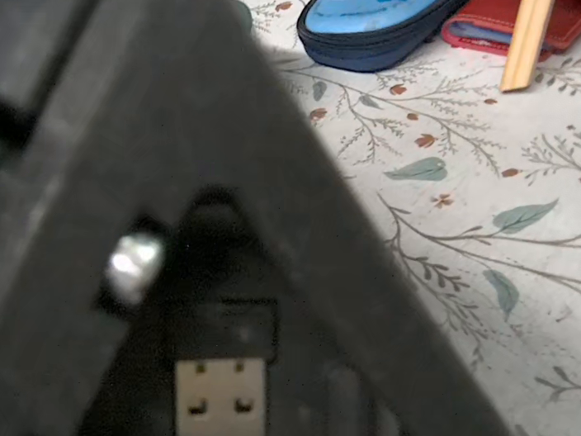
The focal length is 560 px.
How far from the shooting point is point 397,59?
0.399 m

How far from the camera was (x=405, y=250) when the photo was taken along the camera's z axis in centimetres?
28.8

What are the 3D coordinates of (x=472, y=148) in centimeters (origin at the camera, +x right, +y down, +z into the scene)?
(10.0, -3.5, 33.1)

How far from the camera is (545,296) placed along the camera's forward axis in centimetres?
25.4

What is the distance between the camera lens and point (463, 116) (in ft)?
1.160

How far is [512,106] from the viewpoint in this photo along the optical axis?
35.0 centimetres

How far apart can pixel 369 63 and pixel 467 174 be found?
119 millimetres

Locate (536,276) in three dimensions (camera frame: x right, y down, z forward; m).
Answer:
(0.109, 0.026, 0.262)

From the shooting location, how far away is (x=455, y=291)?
265 millimetres

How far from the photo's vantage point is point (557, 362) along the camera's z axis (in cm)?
23.1

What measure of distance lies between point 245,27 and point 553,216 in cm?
26.8

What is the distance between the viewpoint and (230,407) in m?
0.069

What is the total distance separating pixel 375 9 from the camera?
38.8cm

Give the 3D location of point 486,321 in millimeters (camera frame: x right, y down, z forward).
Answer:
(84, 43, 250)
